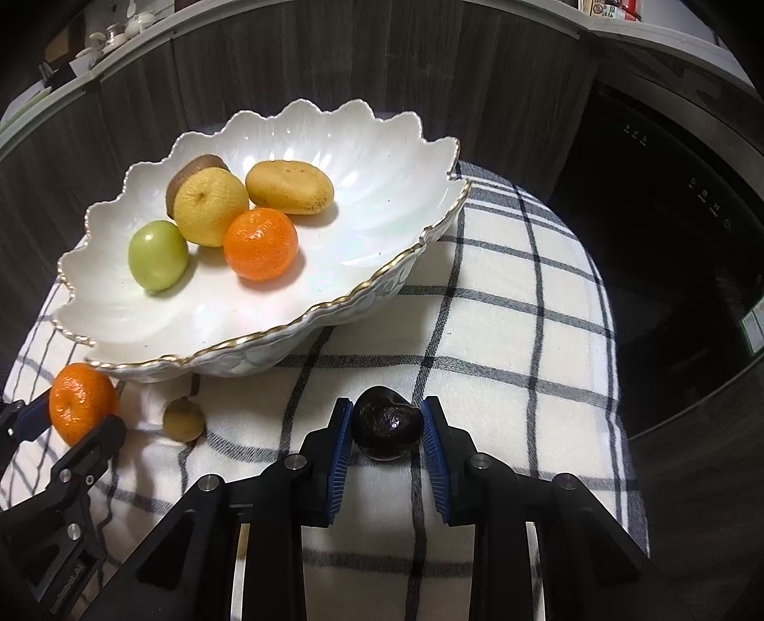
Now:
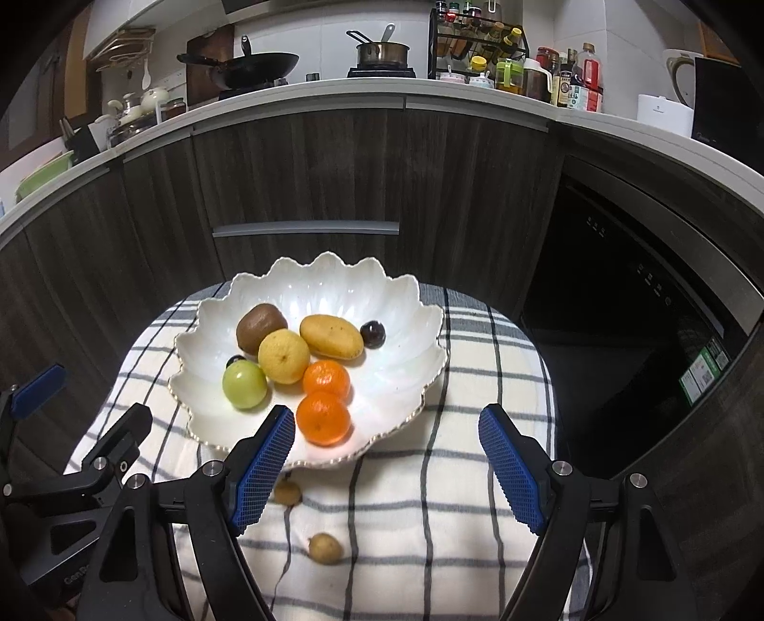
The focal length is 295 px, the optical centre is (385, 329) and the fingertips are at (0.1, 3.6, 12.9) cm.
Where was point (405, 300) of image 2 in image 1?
[401, 142]
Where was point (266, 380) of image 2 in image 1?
[187, 246]
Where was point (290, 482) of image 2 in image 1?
[191, 403]
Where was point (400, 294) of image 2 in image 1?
[395, 136]
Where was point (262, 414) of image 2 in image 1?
[176, 297]
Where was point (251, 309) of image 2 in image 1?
[188, 163]
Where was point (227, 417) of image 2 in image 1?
[129, 305]
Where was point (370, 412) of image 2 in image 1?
[329, 287]
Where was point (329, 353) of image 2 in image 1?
[280, 206]
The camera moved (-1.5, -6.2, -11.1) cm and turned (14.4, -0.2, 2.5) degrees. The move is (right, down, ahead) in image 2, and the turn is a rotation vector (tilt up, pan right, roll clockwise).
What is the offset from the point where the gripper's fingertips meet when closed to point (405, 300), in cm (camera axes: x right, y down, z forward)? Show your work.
Match in image 1: (401, 142)
Lens distortion: too large to triangulate
Estimated depth ≈ 34.0 cm
Right of the camera = (x - centre x) * depth / focal length = (405 - 385) * 34.0 / 295 = 2.3 cm
Down from the camera = (y - centre y) * depth / focal length = (300 - 329) * 34.0 / 295 = -3.3 cm
From the fingertips = (right, down, depth) - fingertips = (2.3, -3.3, 34.0) - (0.1, 3.6, 12.9) = (2.2, -6.9, 21.1) cm
Is that point where the fingertips would close? no
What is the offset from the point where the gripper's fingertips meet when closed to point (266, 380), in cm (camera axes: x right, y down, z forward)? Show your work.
Match in image 1: (187, 246)
Lens distortion: too large to triangulate
Estimated depth ≈ 28.2 cm
Right of the camera ≈ -12.3 cm
Down from the camera ≈ 5.2 cm
From the fingertips = (right, down, depth) - fingertips = (-12.3, 5.2, 28.2) - (0.1, 3.6, 12.9) = (-12.4, 1.6, 15.3) cm
Is that point where the fingertips would close? no
